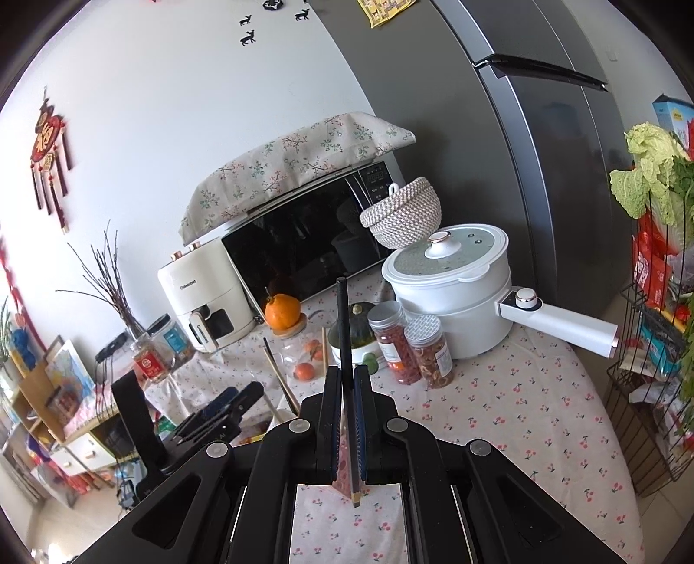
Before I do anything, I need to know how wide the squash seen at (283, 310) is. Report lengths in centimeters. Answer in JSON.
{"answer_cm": 7.7}
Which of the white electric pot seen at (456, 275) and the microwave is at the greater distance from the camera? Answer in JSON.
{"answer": "microwave"}
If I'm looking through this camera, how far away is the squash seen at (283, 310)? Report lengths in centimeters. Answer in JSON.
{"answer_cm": 53.4}
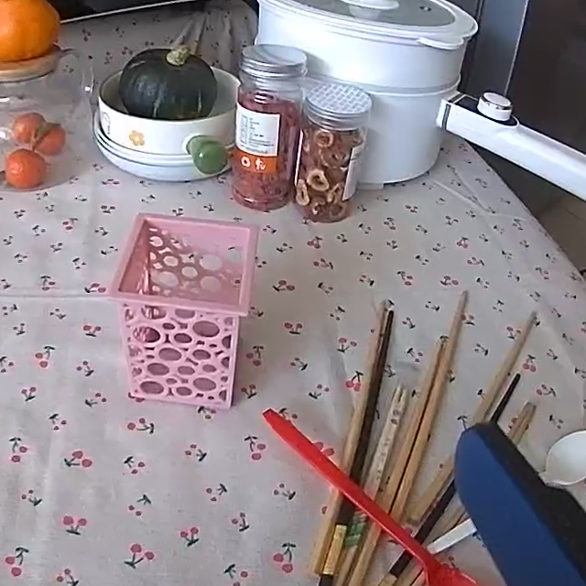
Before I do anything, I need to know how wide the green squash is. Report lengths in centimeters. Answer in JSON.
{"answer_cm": 9.8}
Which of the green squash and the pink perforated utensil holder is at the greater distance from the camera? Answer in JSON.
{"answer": "green squash"}
